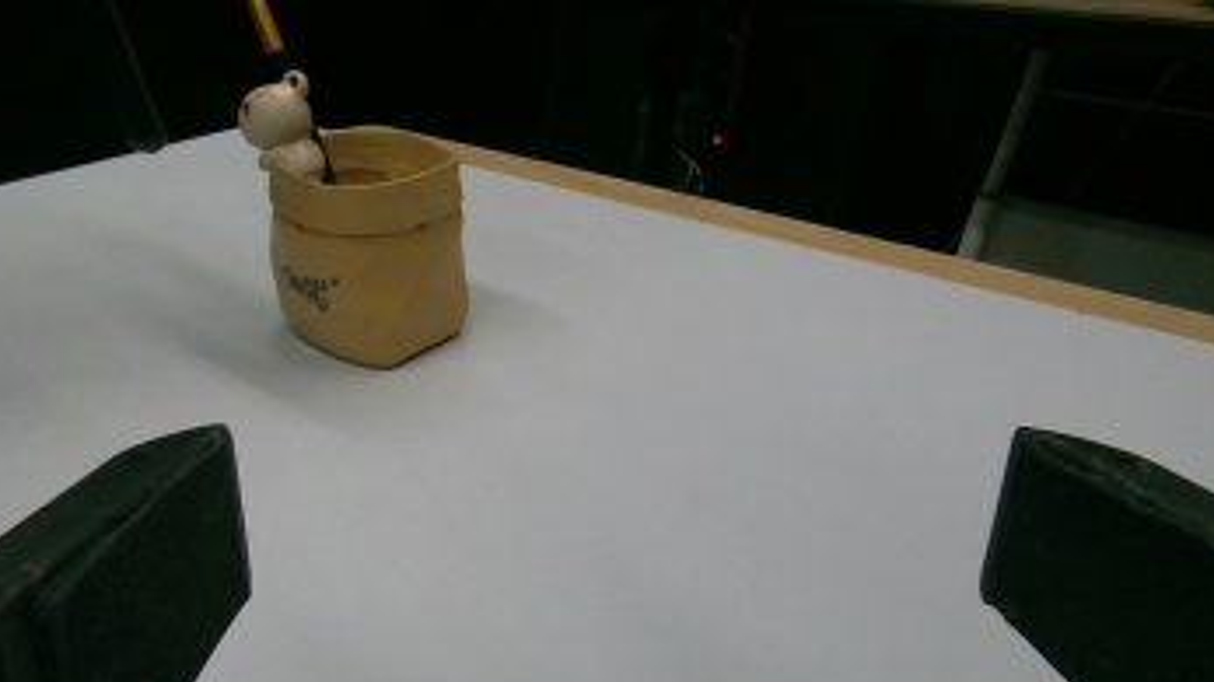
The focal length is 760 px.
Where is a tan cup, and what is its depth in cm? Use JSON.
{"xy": [369, 232], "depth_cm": 27.9}
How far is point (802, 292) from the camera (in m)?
0.374
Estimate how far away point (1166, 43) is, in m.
0.824
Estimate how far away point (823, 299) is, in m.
0.369
